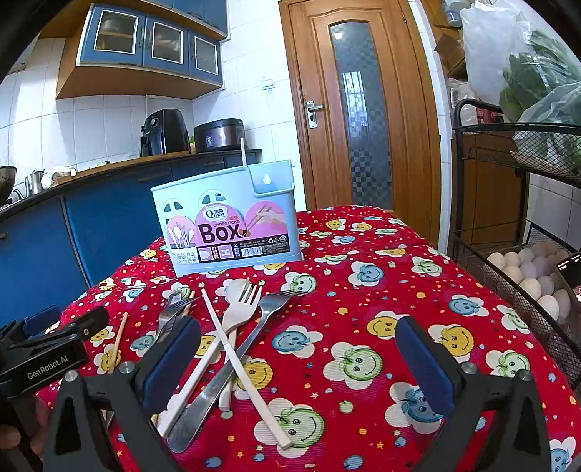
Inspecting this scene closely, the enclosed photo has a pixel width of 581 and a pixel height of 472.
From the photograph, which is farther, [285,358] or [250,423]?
[285,358]

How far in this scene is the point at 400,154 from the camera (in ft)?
4.060

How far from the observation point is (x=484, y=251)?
0.707 meters

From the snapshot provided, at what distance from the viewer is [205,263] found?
301mm

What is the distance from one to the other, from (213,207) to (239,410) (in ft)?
0.705

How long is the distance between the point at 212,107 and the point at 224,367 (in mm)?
1782

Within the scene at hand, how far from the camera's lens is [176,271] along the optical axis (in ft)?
1.031

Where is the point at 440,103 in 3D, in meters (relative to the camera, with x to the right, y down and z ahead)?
(0.874, -0.808, 1.028)

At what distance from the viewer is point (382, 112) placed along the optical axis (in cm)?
119.0

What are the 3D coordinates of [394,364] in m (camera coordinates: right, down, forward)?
(0.068, 0.084, 0.128)

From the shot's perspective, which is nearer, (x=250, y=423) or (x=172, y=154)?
(x=250, y=423)

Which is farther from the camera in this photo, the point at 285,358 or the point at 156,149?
the point at 156,149

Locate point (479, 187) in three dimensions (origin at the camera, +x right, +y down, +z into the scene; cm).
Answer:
(77.0, -21.4, 72.4)

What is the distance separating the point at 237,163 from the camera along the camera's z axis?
1281mm

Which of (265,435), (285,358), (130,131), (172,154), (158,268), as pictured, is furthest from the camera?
(130,131)

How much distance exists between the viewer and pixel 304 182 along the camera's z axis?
148.3 cm

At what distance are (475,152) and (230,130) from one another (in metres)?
1.258

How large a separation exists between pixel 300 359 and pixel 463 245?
372 millimetres

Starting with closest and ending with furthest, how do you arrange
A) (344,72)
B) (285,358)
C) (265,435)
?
(265,435) → (285,358) → (344,72)

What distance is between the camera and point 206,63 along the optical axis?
1.184 metres

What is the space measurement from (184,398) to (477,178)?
3.640 feet

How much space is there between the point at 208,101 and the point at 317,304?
1774 millimetres

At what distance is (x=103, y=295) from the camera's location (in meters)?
0.267
